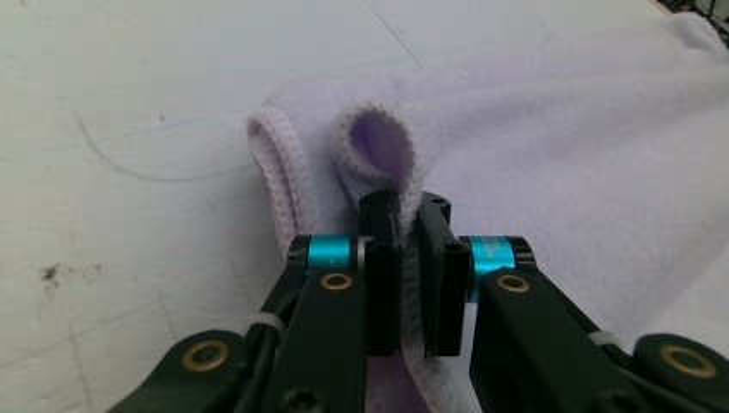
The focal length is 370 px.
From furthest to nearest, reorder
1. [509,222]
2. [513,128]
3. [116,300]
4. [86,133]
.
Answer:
[513,128] > [509,222] > [86,133] > [116,300]

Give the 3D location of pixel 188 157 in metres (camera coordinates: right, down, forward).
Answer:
(-0.057, -0.016, 0.121)

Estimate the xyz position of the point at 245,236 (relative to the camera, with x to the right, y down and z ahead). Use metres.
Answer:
(-0.036, 0.009, 0.113)

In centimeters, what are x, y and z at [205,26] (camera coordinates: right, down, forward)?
(-6.7, -7.6, 15.7)

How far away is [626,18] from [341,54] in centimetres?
30.7

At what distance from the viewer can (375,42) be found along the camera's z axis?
18.7cm

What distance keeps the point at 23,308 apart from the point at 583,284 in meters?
0.167

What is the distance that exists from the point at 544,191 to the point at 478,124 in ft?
0.135

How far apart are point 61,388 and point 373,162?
0.291 ft

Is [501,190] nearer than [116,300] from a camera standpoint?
No

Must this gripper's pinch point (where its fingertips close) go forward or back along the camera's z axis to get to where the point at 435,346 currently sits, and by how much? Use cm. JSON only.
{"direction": "back", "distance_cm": 3.4}

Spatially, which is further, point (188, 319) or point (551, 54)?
point (551, 54)

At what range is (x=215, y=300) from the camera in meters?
0.101

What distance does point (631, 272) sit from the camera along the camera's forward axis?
0.492 ft

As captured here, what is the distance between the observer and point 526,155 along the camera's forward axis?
0.553 feet

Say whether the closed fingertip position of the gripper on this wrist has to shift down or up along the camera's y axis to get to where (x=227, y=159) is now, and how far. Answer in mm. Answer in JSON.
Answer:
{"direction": "up", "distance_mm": 22}

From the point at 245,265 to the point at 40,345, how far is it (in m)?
0.048

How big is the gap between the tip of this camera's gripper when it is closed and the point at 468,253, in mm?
40

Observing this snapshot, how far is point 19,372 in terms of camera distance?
8.1 centimetres

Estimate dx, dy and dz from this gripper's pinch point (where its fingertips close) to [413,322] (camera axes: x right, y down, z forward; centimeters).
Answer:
(0.1, 2.1, -2.6)

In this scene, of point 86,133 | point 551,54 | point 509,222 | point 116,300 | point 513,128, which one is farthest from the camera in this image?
point 551,54

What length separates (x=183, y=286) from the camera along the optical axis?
10.0 cm

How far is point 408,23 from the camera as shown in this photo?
207mm

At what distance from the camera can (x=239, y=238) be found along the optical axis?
112 millimetres

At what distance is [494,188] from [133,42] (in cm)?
15.2

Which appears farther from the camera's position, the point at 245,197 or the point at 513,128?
the point at 513,128

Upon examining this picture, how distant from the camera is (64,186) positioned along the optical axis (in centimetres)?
10.4
